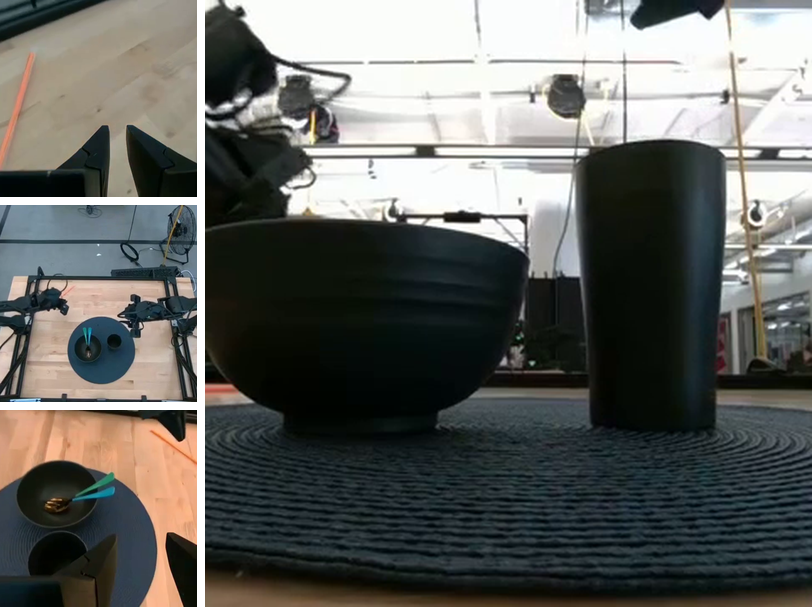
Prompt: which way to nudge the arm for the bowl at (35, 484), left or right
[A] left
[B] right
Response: [A]

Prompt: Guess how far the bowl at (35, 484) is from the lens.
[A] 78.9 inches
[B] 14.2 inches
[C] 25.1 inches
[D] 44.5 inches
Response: [B]

